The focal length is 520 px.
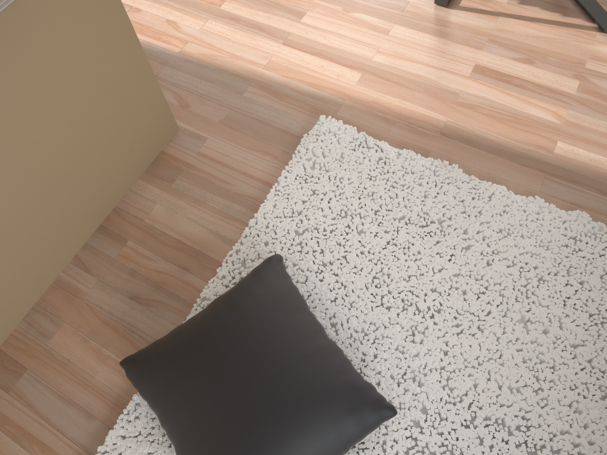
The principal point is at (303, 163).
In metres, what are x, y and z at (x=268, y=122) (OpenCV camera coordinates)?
(-0.15, -0.17, 2.17)

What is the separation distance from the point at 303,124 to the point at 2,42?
1.13 meters

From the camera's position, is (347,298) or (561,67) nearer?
(347,298)

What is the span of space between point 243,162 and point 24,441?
1.15 m

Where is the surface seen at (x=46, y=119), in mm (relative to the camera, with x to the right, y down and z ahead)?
(-763, -128, 1549)

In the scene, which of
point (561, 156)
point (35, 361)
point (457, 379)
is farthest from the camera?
point (561, 156)

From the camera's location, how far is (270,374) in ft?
4.64

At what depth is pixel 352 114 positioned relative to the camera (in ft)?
7.10

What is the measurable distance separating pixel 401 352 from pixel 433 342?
0.10m

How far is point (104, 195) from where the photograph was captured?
6.29 ft

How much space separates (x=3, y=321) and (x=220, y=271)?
716mm

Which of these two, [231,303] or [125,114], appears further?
[125,114]

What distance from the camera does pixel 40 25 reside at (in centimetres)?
141

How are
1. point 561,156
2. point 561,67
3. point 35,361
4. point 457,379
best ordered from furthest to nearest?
1. point 561,67
2. point 561,156
3. point 35,361
4. point 457,379

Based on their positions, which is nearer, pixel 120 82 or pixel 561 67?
pixel 120 82

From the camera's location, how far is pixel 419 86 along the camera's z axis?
2216 mm

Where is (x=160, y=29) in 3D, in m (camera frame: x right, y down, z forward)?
(-0.69, -0.65, 2.54)

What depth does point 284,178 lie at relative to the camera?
199cm

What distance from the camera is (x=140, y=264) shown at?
1.86m

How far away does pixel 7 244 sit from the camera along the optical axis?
1.60m

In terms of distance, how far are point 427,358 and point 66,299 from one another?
1.22 metres

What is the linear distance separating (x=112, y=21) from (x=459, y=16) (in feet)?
5.15

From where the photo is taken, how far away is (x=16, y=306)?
1.73m
